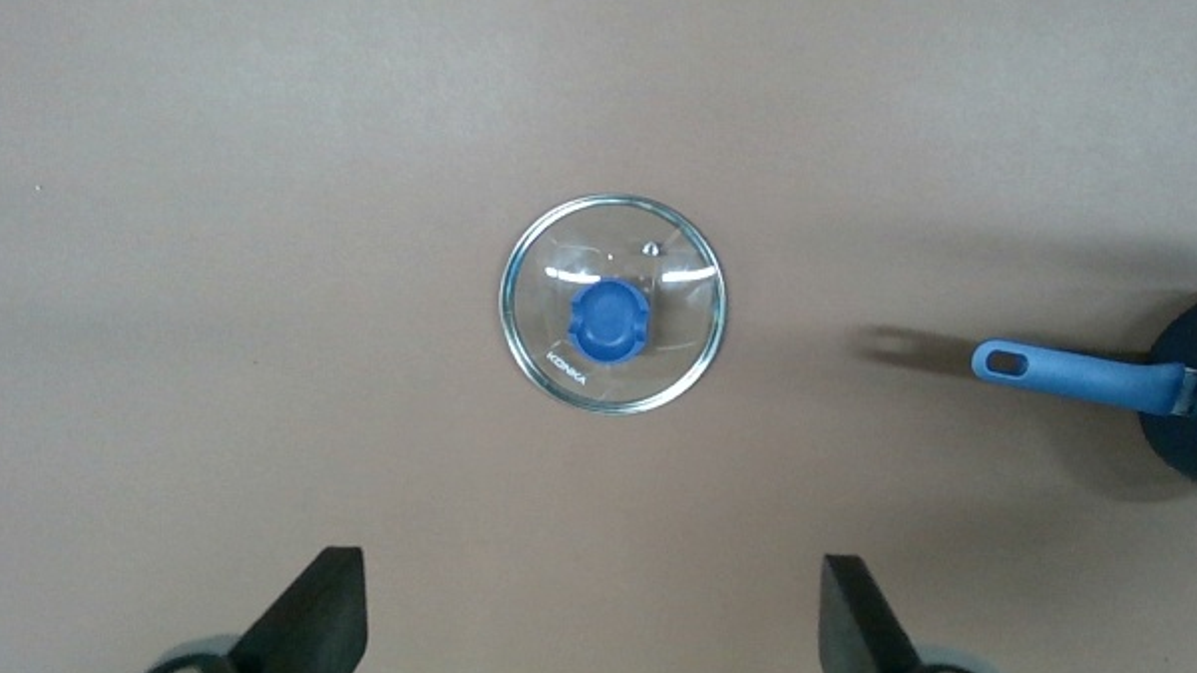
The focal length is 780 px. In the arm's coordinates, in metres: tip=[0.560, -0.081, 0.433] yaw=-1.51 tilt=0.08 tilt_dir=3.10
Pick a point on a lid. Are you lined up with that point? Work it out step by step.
Lid: at (613, 308)
Going straight down, the gripper lands at: (632, 305)
Offset right in the picture ≈ -0.013 m
Offset up in the picture ≈ -0.003 m
Picture right, in the arm's axes = (cos(yaw), sin(yaw)) = (cos(-1.51), sin(-1.51)) = (0.061, -0.998)
Picture up, in the arm's axes = (-sin(yaw), cos(yaw)) = (0.998, 0.061)
Move = offset right * picture right + offset up * picture up = -0.013 * (0.061, -0.998) + (-0.003) * (0.998, 0.061) = (-0.004, 0.013) m
Target = tip + move = (0.560, -0.081) + (-0.004, 0.013) = (0.556, -0.068) m
Distance to move = sqrt((-0.004)^2 + 0.013^2) = 0.014 m
Lined up (within 0.02 m)? 0.014 < 0.02, so yes
